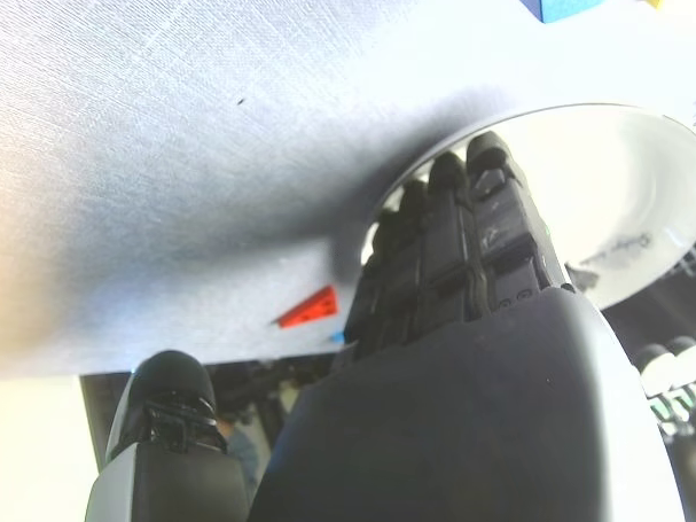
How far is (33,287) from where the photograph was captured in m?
0.140

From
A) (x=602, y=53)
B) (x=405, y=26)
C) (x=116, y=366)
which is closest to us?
(x=405, y=26)

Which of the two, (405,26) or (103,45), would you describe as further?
(405,26)

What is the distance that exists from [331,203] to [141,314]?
113 mm

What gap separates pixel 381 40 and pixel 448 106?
0.049 m

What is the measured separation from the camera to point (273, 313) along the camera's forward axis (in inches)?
10.84

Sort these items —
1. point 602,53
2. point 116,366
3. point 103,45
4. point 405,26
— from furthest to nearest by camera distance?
point 116,366 → point 602,53 → point 405,26 → point 103,45

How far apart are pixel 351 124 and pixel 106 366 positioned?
0.207 meters

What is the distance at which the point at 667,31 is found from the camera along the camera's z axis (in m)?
0.164

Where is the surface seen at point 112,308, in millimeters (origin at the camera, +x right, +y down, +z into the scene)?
(-108, 22, 178)

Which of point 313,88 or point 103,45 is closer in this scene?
point 103,45

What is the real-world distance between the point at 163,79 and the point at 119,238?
0.218ft

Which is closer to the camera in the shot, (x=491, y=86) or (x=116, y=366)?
(x=491, y=86)

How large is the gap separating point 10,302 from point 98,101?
0.096 m

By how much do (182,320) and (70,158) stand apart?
13.7 centimetres

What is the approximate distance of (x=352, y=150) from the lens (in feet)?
0.502

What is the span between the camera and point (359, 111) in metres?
0.136

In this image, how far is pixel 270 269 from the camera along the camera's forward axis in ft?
0.697

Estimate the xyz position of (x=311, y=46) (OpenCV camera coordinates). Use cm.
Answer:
(-1.0, -5.9, 10.7)

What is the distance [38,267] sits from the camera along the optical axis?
134mm

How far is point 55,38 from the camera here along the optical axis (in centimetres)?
7.8

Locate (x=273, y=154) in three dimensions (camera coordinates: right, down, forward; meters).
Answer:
(-0.026, -0.038, 0.137)

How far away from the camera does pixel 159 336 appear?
22.9cm
